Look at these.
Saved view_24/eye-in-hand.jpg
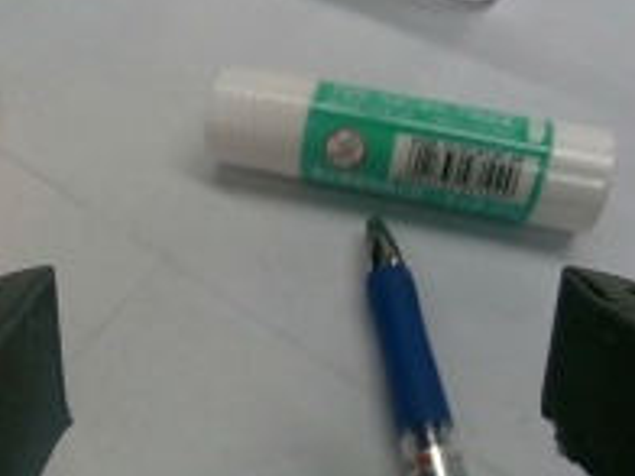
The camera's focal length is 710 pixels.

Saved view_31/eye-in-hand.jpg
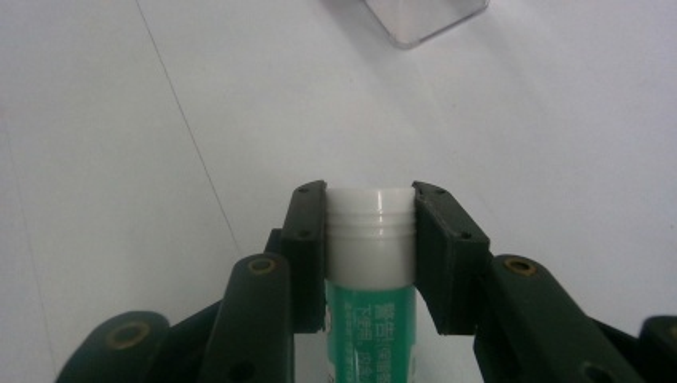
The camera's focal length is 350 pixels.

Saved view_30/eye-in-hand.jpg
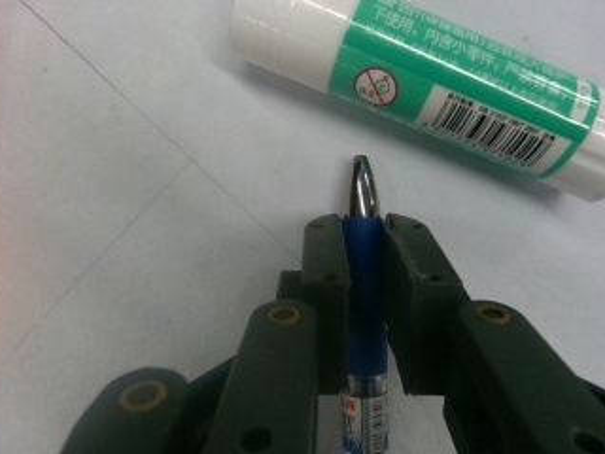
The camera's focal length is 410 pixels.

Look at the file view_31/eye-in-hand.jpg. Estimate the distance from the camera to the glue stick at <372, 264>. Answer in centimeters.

~9 centimeters.

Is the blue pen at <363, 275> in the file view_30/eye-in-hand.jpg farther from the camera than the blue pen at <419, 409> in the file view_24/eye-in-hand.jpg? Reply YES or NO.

NO.

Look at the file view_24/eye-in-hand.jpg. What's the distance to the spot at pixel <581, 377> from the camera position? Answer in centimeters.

~10 centimeters.

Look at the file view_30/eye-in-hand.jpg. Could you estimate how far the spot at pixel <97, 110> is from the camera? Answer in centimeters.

~11 centimeters.

